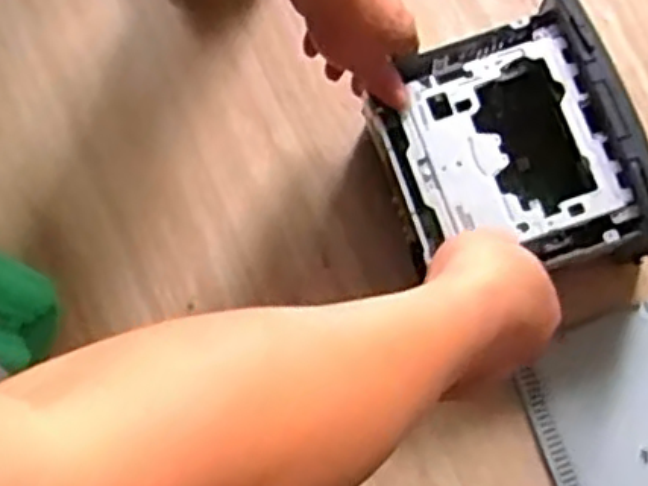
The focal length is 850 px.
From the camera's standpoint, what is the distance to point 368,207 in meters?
0.703

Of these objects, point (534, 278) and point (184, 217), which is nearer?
point (534, 278)

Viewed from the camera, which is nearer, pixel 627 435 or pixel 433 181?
pixel 433 181

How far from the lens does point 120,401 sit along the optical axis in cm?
23.8

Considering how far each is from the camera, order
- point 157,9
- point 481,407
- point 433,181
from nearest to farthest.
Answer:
1. point 433,181
2. point 481,407
3. point 157,9

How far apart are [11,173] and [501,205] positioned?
415 mm

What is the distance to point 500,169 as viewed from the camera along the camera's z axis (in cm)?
61.3

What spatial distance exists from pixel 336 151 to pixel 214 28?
15.7 cm

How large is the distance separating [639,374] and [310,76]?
36.7 centimetres

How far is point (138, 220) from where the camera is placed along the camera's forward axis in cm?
72.2

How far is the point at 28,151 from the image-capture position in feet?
2.408

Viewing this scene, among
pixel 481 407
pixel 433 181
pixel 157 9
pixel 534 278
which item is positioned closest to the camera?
pixel 534 278

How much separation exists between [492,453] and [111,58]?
46.0 cm

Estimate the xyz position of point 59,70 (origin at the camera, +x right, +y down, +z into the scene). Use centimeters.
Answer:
(-23.2, -15.2, 74.3)

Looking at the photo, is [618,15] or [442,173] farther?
[618,15]

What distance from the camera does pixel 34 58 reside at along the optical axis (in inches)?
29.33

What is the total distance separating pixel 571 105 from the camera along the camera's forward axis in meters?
0.625

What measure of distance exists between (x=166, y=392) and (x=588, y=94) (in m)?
0.465

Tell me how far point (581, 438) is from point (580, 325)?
0.088m

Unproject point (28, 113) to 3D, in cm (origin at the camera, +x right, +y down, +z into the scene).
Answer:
(-25.8, -11.4, 73.9)

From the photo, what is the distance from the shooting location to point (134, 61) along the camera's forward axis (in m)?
0.741

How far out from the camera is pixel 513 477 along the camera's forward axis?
26.25 inches

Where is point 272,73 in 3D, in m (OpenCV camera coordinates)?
(-0.045, -0.147, 0.731)
